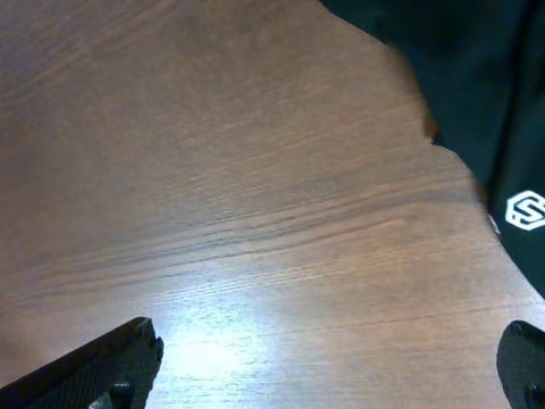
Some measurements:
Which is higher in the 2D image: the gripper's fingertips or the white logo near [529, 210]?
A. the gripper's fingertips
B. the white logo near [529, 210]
B
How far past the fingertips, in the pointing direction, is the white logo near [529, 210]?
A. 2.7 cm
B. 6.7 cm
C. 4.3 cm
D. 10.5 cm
D
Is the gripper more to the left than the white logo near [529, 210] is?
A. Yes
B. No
A
